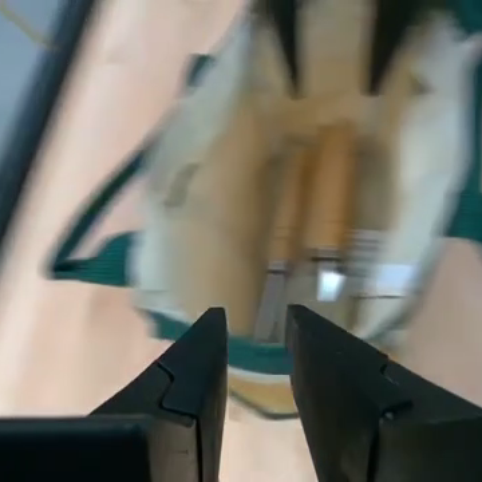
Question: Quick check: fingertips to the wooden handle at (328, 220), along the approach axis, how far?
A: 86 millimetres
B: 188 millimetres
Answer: B: 188 millimetres

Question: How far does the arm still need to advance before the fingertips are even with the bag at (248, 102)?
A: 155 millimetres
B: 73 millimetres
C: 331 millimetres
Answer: A: 155 millimetres

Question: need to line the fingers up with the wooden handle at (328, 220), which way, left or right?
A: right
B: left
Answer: A: right

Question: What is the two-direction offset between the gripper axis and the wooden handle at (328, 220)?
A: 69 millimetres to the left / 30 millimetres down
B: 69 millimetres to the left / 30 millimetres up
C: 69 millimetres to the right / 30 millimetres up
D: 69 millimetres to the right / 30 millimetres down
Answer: D: 69 millimetres to the right / 30 millimetres down

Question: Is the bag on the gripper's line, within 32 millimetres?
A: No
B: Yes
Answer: A: No

